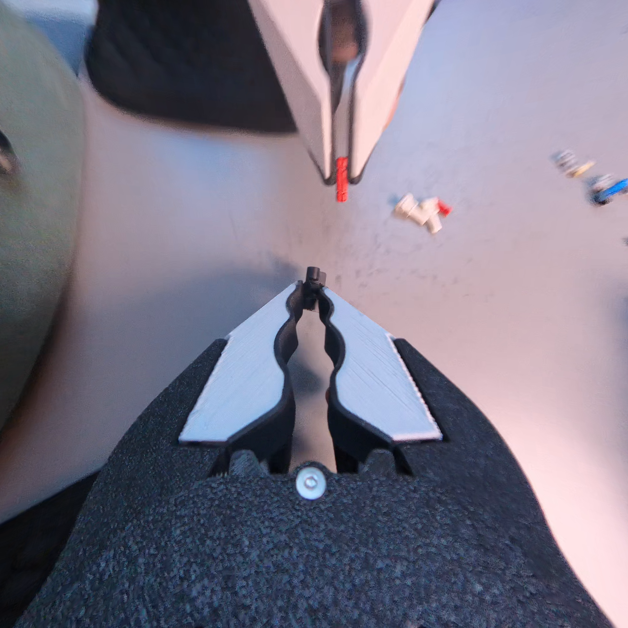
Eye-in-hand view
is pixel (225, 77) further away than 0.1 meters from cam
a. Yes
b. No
a. Yes

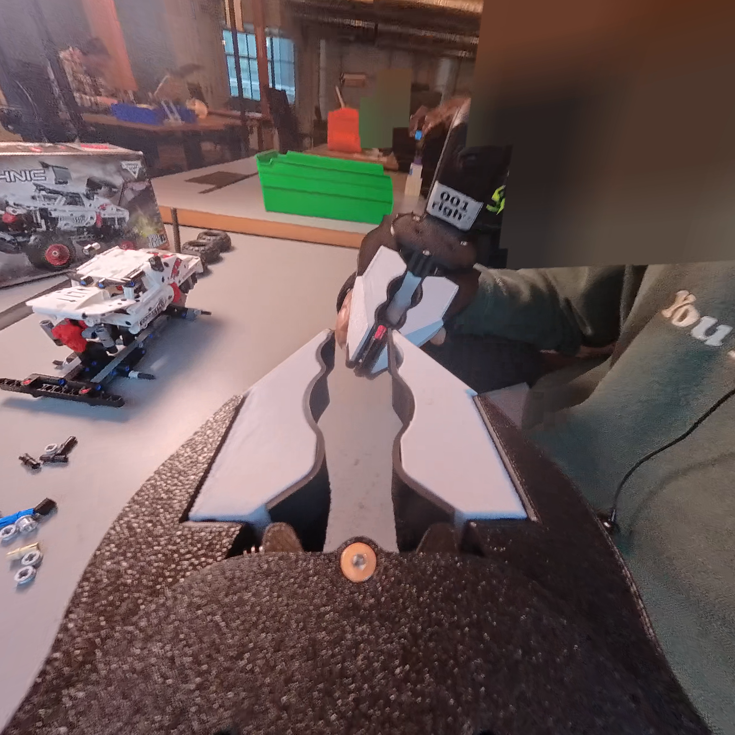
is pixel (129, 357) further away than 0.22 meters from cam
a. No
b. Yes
b. Yes

